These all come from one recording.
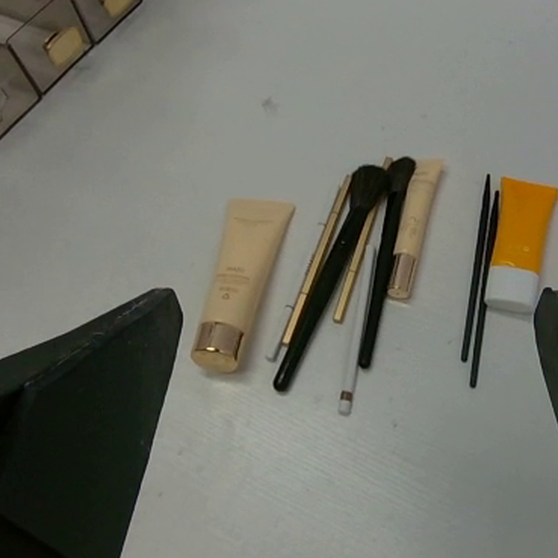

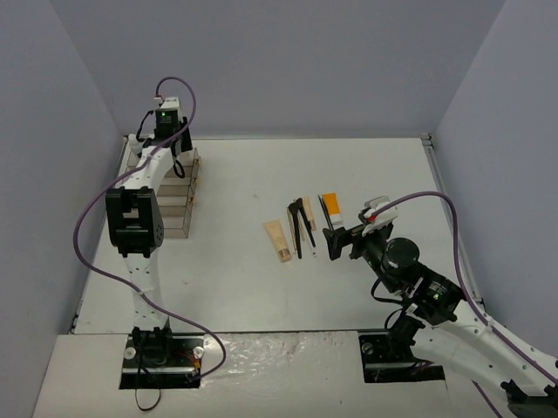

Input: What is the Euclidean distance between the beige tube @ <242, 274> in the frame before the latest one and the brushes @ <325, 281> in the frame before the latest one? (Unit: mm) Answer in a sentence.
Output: The distance separating the beige tube @ <242, 274> in the frame before the latest one and the brushes @ <325, 281> in the frame before the latest one is roughly 60 millimeters.
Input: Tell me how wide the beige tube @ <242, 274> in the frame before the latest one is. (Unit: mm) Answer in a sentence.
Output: The span of the beige tube @ <242, 274> in the frame before the latest one from edge to edge is 37 millimeters.
